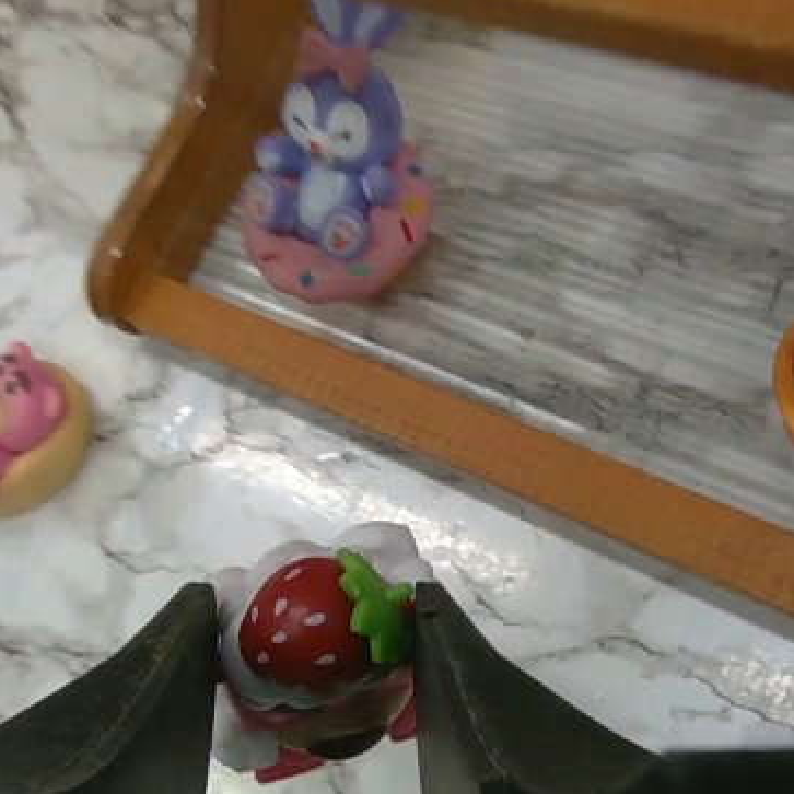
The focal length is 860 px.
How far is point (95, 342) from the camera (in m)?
0.328
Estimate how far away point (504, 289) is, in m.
0.286
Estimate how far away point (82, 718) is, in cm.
8.8
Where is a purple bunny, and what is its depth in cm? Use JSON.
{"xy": [342, 114], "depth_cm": 24.3}
